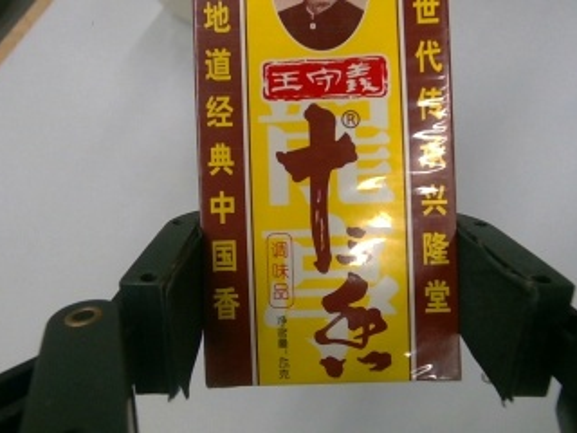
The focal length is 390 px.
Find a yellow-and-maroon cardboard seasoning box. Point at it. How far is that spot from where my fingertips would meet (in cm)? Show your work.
Where the fingertips would meet: pixel (319, 238), depth ≈ 11.2 cm
Yellow-and-maroon cardboard seasoning box: pixel (323, 71), depth ≈ 8.1 cm
Ahead = object depth − fingertip depth = 8.1 − 11.2 = -3.1 cm
Right of the fingertips ≈ -0.2 cm
Down from the fingertips ≈ -3.7 cm
Distance = √(ahead² + right² + down²) = √((-3.1)² + (-0.2)² + (-3.7)²) = 4.8 cm
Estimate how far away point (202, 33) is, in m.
0.082
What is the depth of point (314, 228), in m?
0.080
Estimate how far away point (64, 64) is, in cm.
31.9
